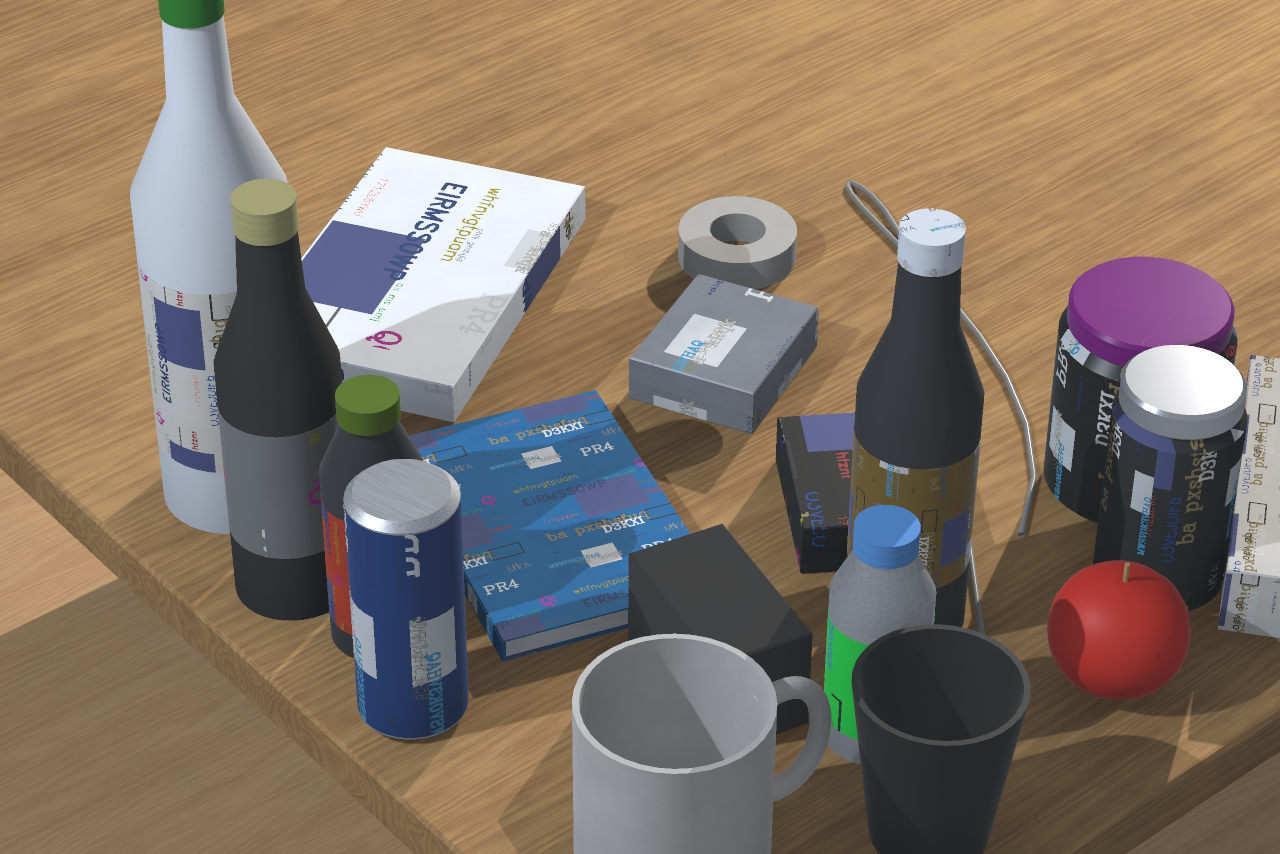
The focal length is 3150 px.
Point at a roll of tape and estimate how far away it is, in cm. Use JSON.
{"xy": [738, 225], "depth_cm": 181.3}
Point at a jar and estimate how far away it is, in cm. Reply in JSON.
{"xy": [1174, 467], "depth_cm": 149.8}
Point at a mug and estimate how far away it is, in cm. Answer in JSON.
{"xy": [681, 727], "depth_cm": 142.7}
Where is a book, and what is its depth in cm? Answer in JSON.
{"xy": [550, 519], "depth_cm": 159.8}
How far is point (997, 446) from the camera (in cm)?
166.9
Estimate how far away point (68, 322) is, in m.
1.753
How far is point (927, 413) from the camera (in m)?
1.452
